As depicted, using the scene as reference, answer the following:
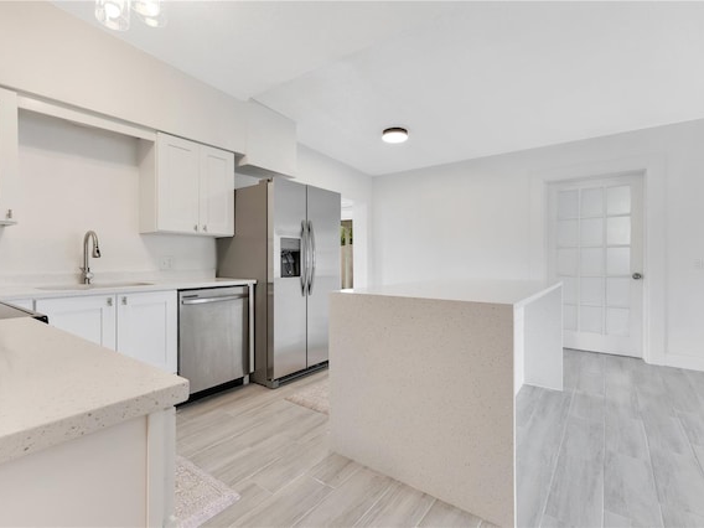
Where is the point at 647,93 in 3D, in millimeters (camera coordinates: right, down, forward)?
(2531, -1461, 3065)

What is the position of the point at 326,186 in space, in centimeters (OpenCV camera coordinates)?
(-36, -106, 478)

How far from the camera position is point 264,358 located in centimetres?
300

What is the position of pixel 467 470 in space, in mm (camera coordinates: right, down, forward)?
(502, 899, 1532)

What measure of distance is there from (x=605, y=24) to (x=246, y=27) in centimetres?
228

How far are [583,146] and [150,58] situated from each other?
14.7 ft

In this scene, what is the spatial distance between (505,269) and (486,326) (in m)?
3.45

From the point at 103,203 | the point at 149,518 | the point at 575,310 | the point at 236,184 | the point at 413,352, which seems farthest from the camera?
the point at 575,310

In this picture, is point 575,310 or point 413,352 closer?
point 413,352

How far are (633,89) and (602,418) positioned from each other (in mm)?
2667

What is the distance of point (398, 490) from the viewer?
1663 millimetres

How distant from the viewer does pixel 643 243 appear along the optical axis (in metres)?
3.87

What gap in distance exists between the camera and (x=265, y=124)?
11.1ft

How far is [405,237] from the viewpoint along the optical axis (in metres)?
5.47

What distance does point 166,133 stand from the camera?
2.68m

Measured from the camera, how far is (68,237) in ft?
7.88

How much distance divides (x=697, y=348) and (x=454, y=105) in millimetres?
3365

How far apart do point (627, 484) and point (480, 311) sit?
3.89 feet

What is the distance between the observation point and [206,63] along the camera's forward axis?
2.63 m

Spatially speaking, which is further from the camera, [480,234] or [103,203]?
[480,234]

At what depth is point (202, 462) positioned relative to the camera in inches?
72.2

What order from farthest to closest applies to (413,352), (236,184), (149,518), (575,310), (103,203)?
(575,310), (236,184), (103,203), (413,352), (149,518)

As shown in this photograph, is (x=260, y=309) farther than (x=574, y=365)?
No
